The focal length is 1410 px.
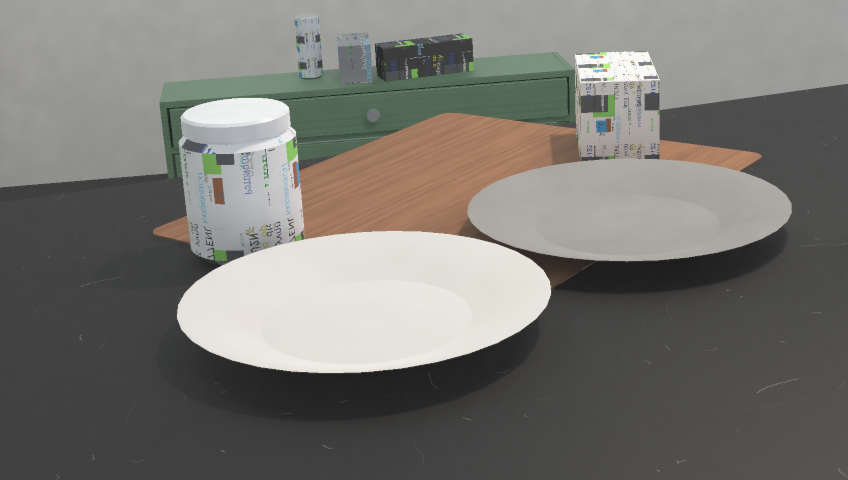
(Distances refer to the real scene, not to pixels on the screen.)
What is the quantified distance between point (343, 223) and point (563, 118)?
1.97 meters

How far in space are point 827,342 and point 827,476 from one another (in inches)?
6.39

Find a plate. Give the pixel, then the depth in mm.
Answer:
[363,302], 919 mm

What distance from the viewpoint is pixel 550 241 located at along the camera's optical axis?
1.01 metres

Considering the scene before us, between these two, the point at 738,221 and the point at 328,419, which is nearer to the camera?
the point at 328,419

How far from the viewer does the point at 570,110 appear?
3002 mm

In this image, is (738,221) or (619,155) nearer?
(738,221)

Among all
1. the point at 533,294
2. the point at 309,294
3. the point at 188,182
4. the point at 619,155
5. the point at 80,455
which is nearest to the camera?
the point at 80,455

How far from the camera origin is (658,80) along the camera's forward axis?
3.793ft

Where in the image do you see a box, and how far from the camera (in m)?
(617, 106), 1.165 m

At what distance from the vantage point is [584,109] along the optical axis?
3.832ft

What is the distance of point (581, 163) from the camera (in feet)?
3.73

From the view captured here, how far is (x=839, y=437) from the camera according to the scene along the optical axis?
0.72 metres

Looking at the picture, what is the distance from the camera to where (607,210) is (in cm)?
106.7

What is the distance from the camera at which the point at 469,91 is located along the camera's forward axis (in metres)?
2.95

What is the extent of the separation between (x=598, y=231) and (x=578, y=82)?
216 mm

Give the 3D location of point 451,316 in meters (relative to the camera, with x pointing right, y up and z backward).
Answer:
(0.017, -0.048, -0.889)

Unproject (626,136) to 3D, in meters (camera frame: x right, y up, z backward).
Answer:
(0.169, 0.086, -1.174)

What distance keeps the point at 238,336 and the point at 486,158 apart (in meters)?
0.42
